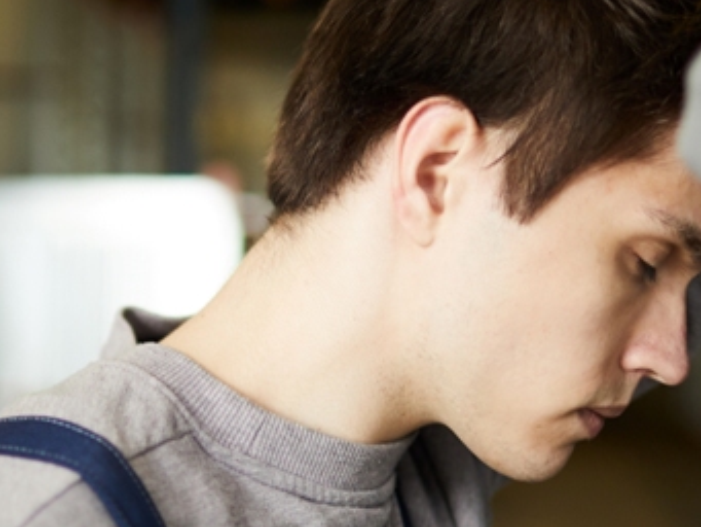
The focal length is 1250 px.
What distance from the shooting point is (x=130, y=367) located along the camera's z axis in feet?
4.45

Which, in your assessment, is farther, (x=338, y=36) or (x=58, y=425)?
(x=338, y=36)

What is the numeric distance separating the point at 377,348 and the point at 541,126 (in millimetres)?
307

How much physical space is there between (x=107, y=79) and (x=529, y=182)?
1062cm

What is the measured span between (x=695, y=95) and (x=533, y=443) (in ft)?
2.42

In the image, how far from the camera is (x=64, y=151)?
975cm

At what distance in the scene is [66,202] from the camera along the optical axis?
658 cm

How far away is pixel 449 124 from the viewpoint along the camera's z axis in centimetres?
139

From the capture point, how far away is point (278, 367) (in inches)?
56.2

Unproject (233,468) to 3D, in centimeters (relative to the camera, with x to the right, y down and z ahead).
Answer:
(-13, 22, 133)

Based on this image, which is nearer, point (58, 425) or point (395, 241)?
point (58, 425)

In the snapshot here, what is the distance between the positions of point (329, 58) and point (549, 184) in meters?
0.36

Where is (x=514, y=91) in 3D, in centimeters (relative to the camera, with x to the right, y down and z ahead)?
(18, -19, 139)

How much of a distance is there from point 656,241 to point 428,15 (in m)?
0.36

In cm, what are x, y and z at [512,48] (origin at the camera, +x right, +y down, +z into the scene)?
(18, -23, 139)

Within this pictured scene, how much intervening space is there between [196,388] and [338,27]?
0.50 m

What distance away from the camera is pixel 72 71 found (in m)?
10.0

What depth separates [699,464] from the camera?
15987 mm

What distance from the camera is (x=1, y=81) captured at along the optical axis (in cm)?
928

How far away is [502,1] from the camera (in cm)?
141
